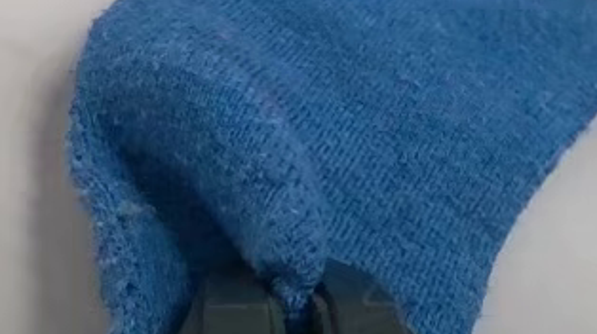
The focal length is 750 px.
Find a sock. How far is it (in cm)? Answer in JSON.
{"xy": [367, 50], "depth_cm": 12.6}
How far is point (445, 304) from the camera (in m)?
0.102
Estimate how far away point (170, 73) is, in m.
0.103
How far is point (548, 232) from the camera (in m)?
0.121
